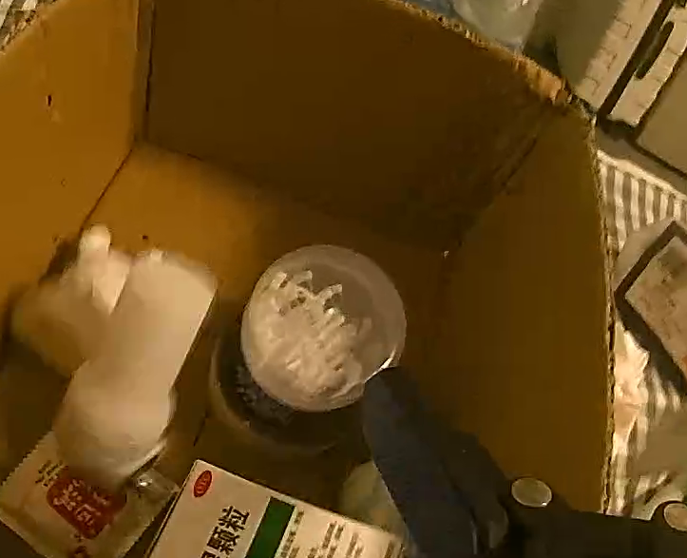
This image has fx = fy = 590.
point <379, 222> distance from lens (cm): 34.0
nearer the camera, point <26, 5> or point <48, 529>: point <48, 529>
distance from camera to point <7, 202> (cm): 19.2
